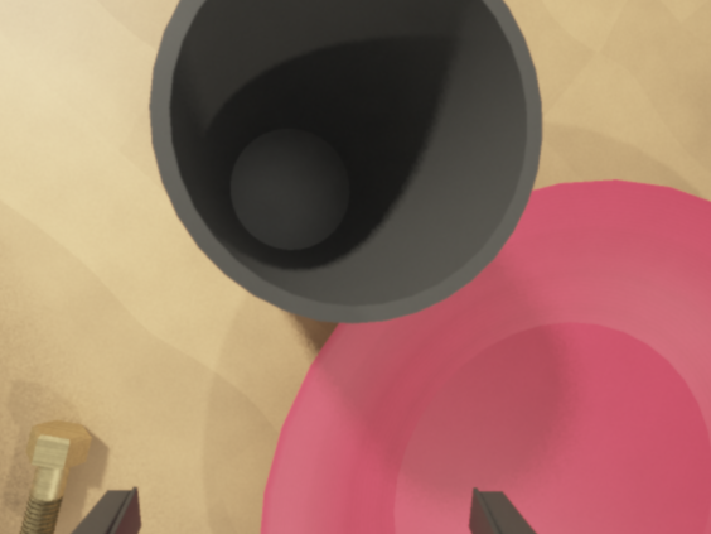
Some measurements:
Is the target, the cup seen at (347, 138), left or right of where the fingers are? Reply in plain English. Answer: The lateral correction needed for the cup seen at (347, 138) is to the right.
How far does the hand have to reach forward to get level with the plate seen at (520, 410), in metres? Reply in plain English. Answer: Depth-wise, along the approach, the plate seen at (520, 410) lies in front of the fingers by 0.086 metres.
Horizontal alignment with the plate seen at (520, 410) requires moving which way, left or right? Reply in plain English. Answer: With respect to the fingers, the plate seen at (520, 410) is located on the right.
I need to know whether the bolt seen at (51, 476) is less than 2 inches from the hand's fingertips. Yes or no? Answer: No
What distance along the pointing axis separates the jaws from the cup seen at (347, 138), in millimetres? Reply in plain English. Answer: In the pointing direction, the distance still to close between the jaws and the cup seen at (347, 138) is 83 millimetres.
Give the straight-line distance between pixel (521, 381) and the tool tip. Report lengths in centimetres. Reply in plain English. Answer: Pixel (521, 381) is located 12.1 centimetres from the end effector's fingertips.
